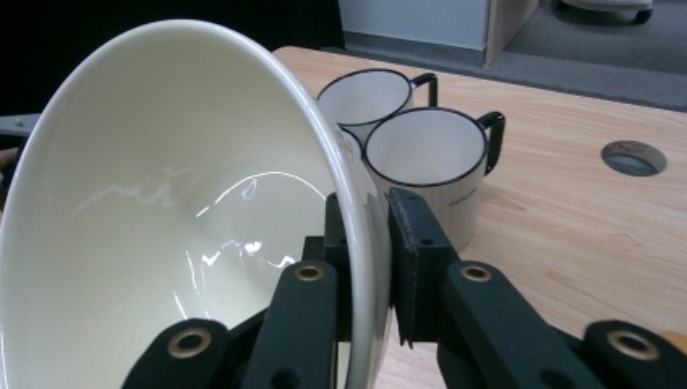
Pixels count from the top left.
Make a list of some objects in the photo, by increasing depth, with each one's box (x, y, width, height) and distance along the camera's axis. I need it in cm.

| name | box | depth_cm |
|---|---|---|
| white mug | [363, 107, 143, 143] | 28.4 |
| white mug | [318, 68, 119, 76] | 34.7 |

